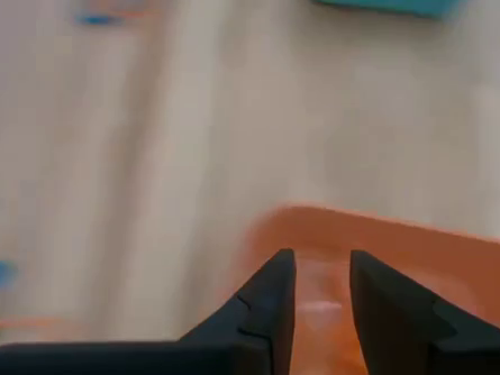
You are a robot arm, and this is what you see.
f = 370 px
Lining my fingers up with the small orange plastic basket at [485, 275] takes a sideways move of 10cm right.
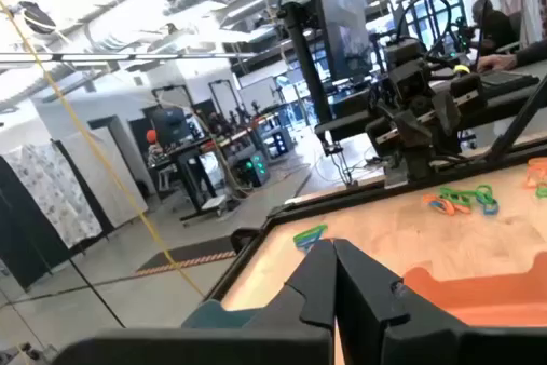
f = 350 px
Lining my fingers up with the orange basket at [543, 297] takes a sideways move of 22cm right.
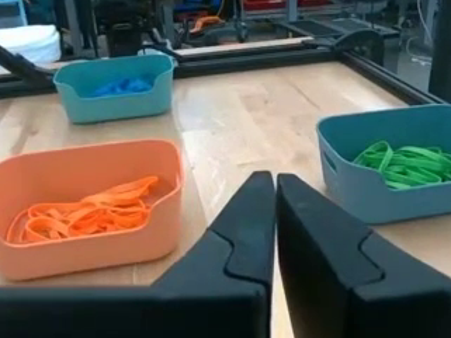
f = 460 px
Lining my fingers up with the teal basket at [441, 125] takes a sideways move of 19cm right.
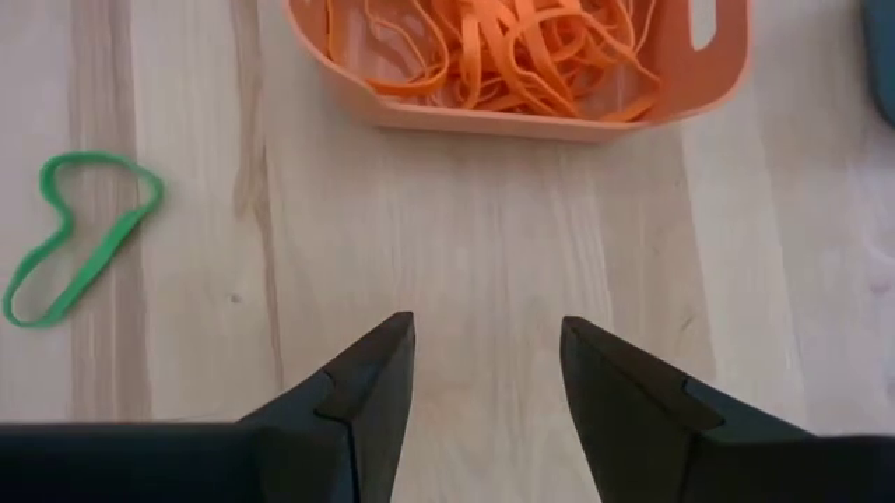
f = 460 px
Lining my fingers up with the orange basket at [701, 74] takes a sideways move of 8cm right.
